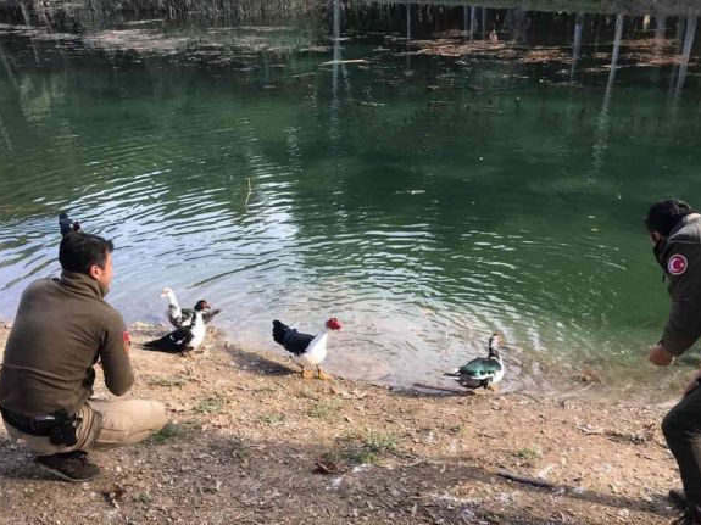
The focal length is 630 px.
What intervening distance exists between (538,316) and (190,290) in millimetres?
5934

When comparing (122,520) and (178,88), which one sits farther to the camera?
(178,88)

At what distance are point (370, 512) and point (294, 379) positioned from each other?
10.9 ft

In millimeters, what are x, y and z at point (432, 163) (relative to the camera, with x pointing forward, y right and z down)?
(17301, 2234, -2698)

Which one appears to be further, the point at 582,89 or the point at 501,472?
the point at 582,89

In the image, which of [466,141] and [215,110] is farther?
[215,110]

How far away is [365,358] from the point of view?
9.00 metres

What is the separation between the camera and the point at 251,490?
202 inches

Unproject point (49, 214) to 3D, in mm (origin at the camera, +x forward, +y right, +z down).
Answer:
(14738, -6951, -1098)

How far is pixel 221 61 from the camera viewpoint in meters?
32.8

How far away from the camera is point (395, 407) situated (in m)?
7.26

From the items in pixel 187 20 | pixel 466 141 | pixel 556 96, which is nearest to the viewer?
pixel 466 141

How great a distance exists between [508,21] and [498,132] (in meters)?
25.2

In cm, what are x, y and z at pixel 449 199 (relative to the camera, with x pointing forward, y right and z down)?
(1484, 232, -149)

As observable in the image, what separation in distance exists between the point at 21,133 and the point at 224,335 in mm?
15808

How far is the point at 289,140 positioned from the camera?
65.2 ft

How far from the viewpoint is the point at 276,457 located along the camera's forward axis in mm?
5649

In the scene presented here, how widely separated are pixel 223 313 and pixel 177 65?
986 inches

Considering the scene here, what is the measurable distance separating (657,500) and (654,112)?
19.1 metres

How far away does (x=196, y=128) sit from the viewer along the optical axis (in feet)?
70.6

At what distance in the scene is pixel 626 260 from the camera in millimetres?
11515

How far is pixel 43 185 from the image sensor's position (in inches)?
654

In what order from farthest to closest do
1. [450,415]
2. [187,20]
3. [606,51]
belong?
[187,20] > [606,51] > [450,415]
